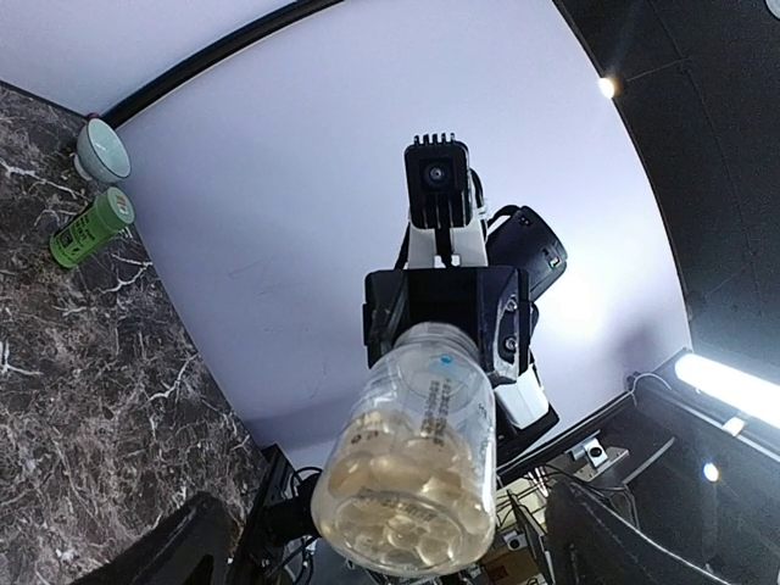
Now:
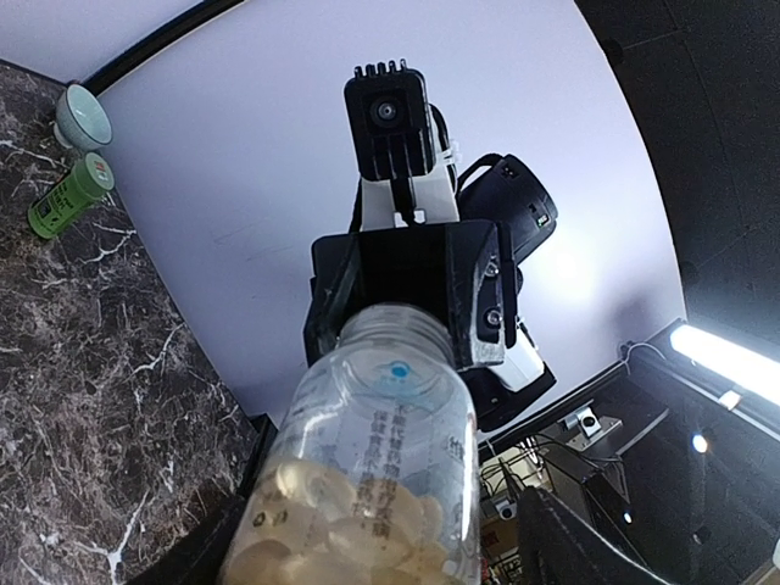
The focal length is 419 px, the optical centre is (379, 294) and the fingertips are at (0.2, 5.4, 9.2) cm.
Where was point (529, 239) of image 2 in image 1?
[543, 278]
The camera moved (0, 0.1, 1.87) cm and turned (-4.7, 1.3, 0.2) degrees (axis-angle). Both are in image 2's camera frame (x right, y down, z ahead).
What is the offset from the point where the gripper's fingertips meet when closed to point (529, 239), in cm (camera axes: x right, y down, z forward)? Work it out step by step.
Same point in image 1: (543, 278)
Lens distortion: small
With the camera's turn undone = (543, 278) rotated by (4.7, -1.3, -0.2) degrees = (533, 243)
Disparity in x = 533 - 529 = 4 px, too small to triangulate
Estimated depth ≈ 26.6 cm
Right of the camera ≈ 10.0 cm
Down from the camera ≈ -3.6 cm
Offset = (right, down, depth) - fingertips = (10.0, -3.6, 26.6) - (0.2, 5.4, 9.2) = (9.8, -9.0, 17.4) cm
Between the fingers? no
